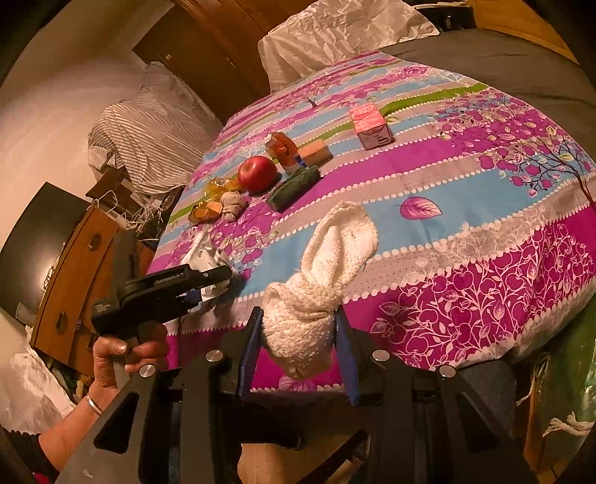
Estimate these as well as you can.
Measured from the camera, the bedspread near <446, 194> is 217 mm away.
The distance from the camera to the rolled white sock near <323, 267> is 120 mm.
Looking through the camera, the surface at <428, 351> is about 148 mm away.
